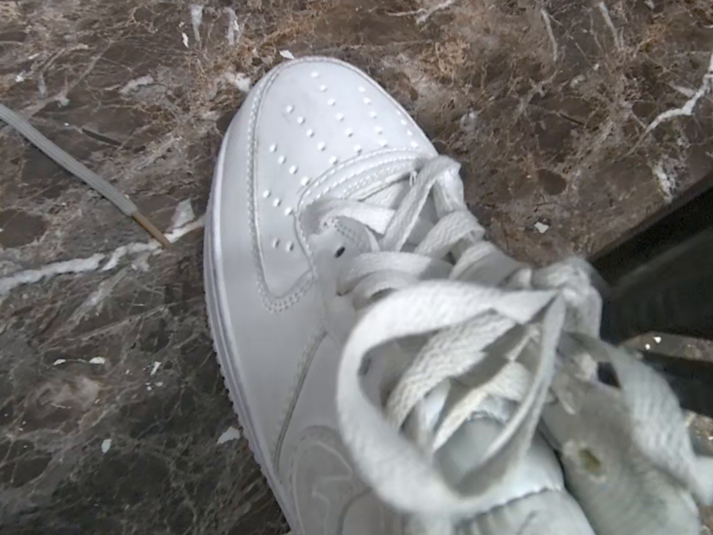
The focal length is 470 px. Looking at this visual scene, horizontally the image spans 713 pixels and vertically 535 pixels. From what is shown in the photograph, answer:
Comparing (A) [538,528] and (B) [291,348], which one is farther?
(B) [291,348]

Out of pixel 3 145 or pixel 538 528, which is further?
pixel 3 145

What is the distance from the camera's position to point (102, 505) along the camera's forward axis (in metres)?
0.163

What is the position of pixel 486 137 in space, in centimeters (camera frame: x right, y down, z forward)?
(7.2, -6.6, 26.4)

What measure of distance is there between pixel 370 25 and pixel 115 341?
208 millimetres

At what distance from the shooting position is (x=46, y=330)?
18.4 cm

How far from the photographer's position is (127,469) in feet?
0.553

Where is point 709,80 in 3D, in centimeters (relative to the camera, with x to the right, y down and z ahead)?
(24.8, -12.2, 32.3)

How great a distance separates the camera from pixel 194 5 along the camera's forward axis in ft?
0.867

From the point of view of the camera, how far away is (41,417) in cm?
17.1

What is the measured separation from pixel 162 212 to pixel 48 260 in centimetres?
4.5

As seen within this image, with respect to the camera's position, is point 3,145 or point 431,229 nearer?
point 431,229

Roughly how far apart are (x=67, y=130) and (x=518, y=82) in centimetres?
23.6

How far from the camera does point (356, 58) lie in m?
0.270

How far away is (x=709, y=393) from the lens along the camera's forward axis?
0.308 feet

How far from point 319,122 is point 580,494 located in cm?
13.5

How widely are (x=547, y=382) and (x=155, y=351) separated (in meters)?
0.149

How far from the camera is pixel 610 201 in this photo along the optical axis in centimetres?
26.1

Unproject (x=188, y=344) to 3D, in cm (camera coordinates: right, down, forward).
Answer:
(-6.5, 2.9, 19.0)

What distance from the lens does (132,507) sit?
16.4 centimetres

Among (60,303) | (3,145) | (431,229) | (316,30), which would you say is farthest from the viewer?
(316,30)

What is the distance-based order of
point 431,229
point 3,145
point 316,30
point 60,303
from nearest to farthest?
point 431,229 < point 60,303 < point 3,145 < point 316,30

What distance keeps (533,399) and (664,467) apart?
0.089 feet
